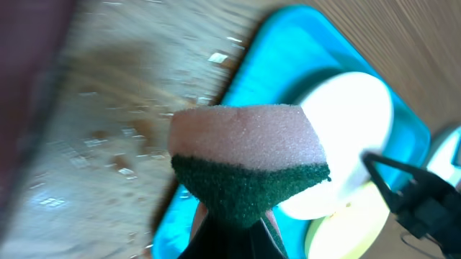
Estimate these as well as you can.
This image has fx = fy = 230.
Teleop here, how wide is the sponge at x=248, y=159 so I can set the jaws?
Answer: 0.048 m
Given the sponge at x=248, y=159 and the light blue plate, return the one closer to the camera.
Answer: the sponge
